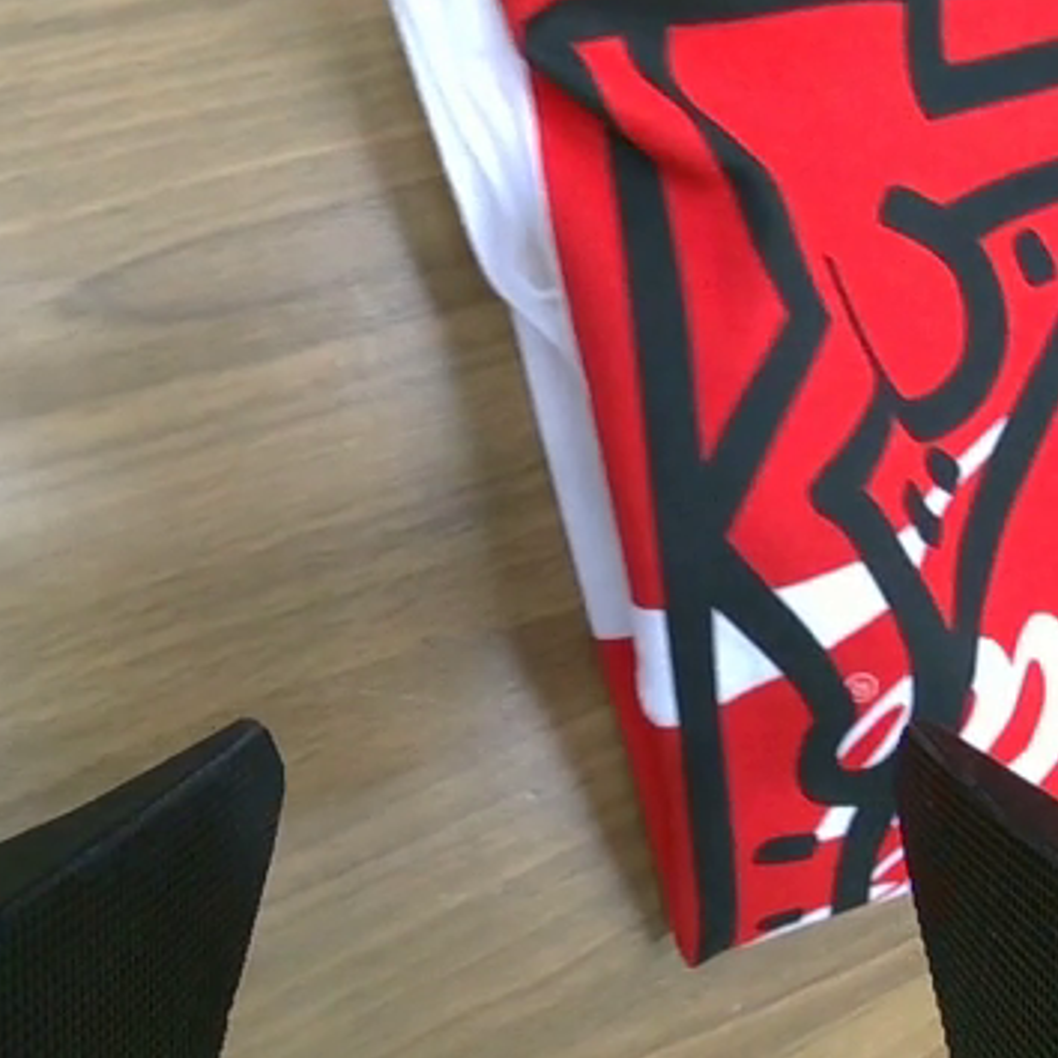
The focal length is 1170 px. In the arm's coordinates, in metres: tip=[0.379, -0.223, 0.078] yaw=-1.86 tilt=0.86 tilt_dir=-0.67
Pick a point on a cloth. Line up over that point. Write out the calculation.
Cloth: at (1035, 273)
Going straight down, the gripper lands at: (459, 680)
Offset right in the image ≈ 0.090 m
Offset up in the image ≈ 0.069 m
Image right, in the arm's axes = (cos(yaw), sin(yaw)) = (cos(-1.86), sin(-1.86)) = (-0.285, -0.958)
Image up, in the arm's axes = (-sin(yaw), cos(yaw)) = (0.958, -0.285)
Move = offset right × image right + offset up × image up = 0.090 × (-0.285, -0.958) + 0.069 × (0.958, -0.285) = (0.040, -0.106) m
New position = tip + move = (0.379, -0.223) + (0.040, -0.106) = (0.419, -0.329) m
Length of the move = √(0.040² + (-0.106)²) = 0.113 m
Lined up already (within 0.02 m)? 0.113 ≥ 0.02, so no
